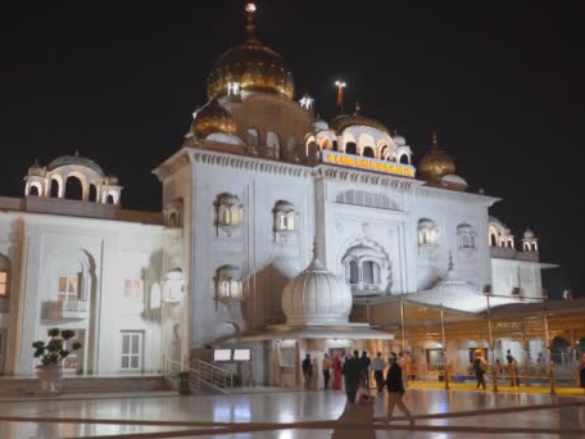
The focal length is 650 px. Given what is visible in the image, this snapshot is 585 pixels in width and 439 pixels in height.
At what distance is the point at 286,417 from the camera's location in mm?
13128

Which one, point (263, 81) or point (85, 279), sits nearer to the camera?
point (85, 279)

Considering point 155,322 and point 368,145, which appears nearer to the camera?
point 155,322

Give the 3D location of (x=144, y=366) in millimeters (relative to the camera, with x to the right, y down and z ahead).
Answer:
(-6143, 6087, 26924)

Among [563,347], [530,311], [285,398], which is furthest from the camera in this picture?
[563,347]

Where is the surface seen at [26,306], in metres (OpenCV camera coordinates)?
(-10.28, 3.34, 24.94)

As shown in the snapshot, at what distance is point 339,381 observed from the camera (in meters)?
23.1

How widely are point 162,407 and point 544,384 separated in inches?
591

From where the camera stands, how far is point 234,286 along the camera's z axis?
26925mm

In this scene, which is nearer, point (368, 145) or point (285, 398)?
point (285, 398)

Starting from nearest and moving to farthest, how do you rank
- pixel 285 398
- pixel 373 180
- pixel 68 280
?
pixel 285 398 → pixel 68 280 → pixel 373 180

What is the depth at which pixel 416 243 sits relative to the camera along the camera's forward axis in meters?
32.9

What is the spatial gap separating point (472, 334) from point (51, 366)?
47.8 feet

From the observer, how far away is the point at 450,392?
67.3 ft

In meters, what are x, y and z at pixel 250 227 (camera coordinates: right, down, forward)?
(-1.81, 0.36, 28.24)

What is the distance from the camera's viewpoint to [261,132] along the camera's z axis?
3184cm

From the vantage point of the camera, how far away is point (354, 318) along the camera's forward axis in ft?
93.3

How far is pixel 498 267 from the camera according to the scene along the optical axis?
40.0 meters

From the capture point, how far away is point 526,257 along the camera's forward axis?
1643 inches

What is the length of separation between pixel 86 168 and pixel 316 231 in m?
10.6

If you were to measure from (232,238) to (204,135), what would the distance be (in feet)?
16.9

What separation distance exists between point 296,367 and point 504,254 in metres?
21.2

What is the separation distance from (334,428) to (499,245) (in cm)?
3265
